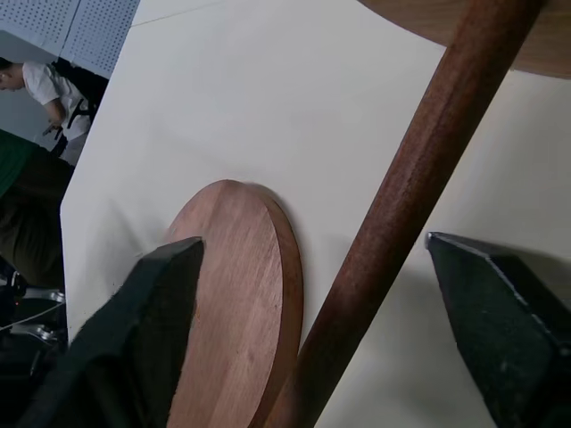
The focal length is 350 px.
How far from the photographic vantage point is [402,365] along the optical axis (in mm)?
100

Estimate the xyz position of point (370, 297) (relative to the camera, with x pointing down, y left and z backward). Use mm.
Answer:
(18, -19, -75)

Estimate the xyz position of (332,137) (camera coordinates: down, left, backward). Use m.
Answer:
(-0.034, -0.023, -0.156)

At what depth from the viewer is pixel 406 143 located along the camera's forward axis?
0.076 m

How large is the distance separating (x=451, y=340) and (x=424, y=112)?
2.41 inches

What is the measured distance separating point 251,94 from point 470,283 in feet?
0.588

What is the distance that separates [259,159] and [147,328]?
0.472ft

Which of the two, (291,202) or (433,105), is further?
(291,202)

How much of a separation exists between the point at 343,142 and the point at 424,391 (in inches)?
3.83

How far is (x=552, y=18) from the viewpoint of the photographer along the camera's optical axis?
0.232ft

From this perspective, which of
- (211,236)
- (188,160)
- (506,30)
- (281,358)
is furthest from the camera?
(188,160)

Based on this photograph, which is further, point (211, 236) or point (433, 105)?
point (211, 236)

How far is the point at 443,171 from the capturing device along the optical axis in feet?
0.238

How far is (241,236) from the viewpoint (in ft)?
0.566

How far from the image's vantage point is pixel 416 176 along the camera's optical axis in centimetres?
7.3

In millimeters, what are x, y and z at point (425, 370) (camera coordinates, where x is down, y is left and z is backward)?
(43, -40, -96)

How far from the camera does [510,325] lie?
6.5 cm

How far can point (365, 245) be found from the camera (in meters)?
0.078

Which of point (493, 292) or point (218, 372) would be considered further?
point (218, 372)

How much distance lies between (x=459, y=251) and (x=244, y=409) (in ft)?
0.348

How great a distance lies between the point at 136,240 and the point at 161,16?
1.055 feet

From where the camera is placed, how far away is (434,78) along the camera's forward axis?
0.075m

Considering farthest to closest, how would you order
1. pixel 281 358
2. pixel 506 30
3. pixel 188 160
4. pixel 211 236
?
1. pixel 188 160
2. pixel 211 236
3. pixel 281 358
4. pixel 506 30
